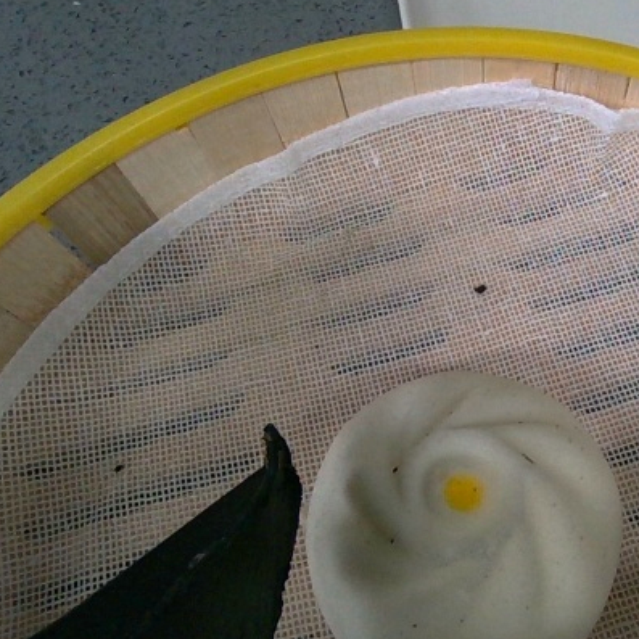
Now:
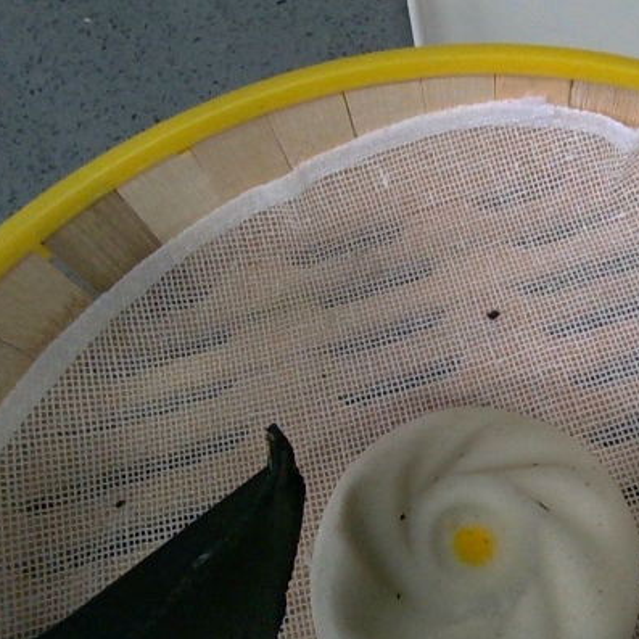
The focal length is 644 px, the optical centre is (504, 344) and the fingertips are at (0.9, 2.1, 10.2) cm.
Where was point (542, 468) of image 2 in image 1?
[527, 425]
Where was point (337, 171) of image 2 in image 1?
[329, 150]
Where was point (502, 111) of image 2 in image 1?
[490, 94]
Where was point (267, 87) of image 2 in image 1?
[263, 66]
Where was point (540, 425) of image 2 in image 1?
[525, 388]
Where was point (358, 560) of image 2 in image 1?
[352, 510]
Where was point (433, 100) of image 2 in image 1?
[423, 82]
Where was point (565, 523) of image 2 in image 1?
[549, 475]
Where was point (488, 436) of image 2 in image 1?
[476, 396]
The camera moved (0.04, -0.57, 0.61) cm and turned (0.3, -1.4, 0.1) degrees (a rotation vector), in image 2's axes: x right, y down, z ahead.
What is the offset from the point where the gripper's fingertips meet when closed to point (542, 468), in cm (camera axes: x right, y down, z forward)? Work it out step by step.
Same point in image 1: (527, 425)
Lens distortion: small
With the camera's turn undone = (527, 425) rotated by (-0.3, 1.4, -0.1) degrees = (543, 428)
Disparity in y = 428 - 468 = -40 px
Pixels from centre = 428 - 344 = 84 px
Depth = (focal length * move down - pixels from centre * move ahead) / disparity = (644 * (-0.57) - 84 * 0.61) / (-40) = (-367.08 - 51.24) / (-40) = -418.32 / (-40) = 10.5 cm
Right of the camera = (x - centre x) * depth / focal length = (542 - 504) * 10.5 / 644 = 0.6 cm
Down from the camera = (y - centre y) * depth / focal length = (468 - 344) * 10.5 / 644 = 2.0 cm
Offset = (right, down, depth) - fingertips = (0.6, 2.0, 10.5) - (0.9, 2.1, 10.2) = (-0.3, -0.1, 0.3) cm
Between the fingers? yes
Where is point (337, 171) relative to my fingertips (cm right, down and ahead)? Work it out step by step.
Same point in image 1: (329, 150)
Lens distortion: small
With the camera's turn undone = (329, 150) rotated by (-0.3, 1.4, -0.1) degrees = (346, 155)
Disparity in y = 155 - 171 = -16 px
Pixels from centre = 155 - 344 = -189 px
Depth = (focal length * move down - pixels from centre * move ahead) / disparity = (644 * (-0.57) - (-189) * 0.61) / (-16) = (-367.08 - (-115.29)) / (-16) = -251.79 / (-16) = 15.7 cm
Right of the camera = (x - centre x) * depth / focal length = (337 - 504) * 15.7 / 644 = -4.1 cm
Down from the camera = (y - centre y) * depth / focal length = (171 - 344) * 15.7 / 644 = -4.2 cm
Offset = (right, down, depth) - fingertips = (-4.1, -4.2, 15.7) - (0.9, 2.1, 10.2) = (-5.0, -6.3, 5.5) cm
Between the fingers? no
